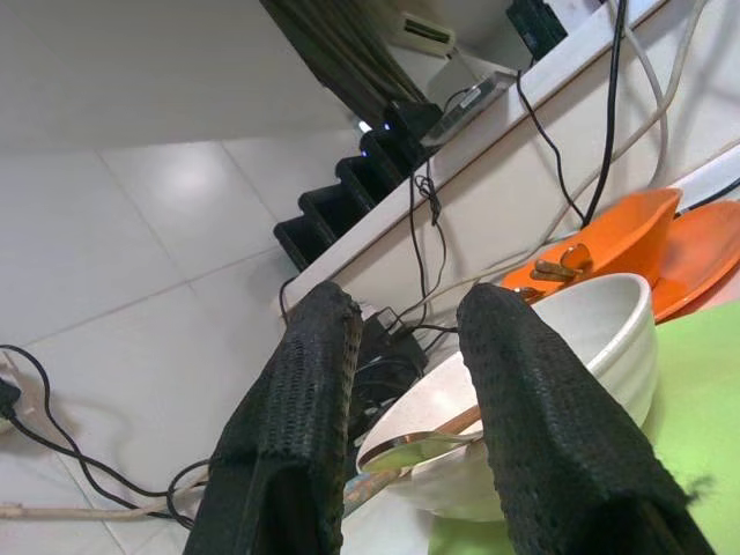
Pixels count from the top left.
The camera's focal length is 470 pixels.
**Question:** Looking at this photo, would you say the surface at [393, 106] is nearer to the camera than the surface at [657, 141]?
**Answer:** No

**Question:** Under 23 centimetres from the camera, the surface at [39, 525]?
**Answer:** No

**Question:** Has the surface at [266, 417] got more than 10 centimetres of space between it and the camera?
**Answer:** No

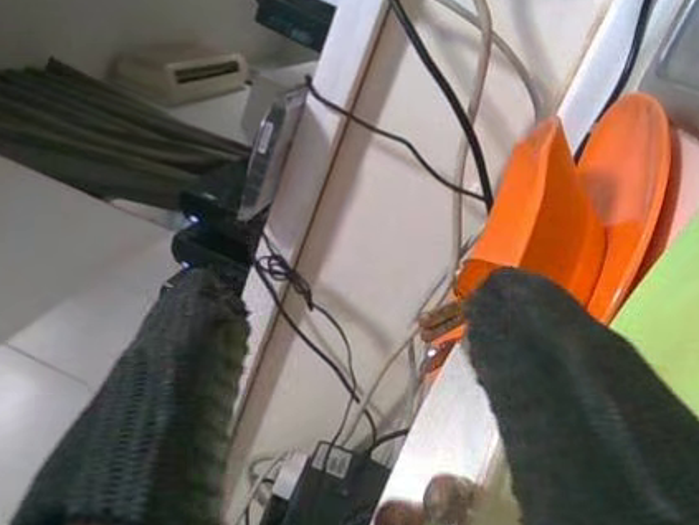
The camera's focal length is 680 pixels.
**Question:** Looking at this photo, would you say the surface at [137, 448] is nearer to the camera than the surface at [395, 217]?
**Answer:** Yes

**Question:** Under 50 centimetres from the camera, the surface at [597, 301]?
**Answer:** Yes

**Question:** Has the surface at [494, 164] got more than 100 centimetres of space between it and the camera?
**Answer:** No

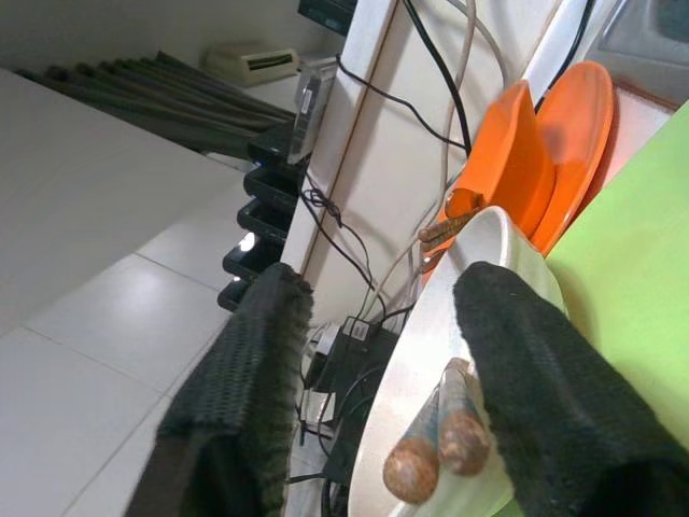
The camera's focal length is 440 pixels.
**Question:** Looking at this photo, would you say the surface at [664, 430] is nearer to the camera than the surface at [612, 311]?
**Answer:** Yes

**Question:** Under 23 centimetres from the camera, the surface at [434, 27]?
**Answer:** No

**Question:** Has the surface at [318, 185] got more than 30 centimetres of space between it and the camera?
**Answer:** Yes

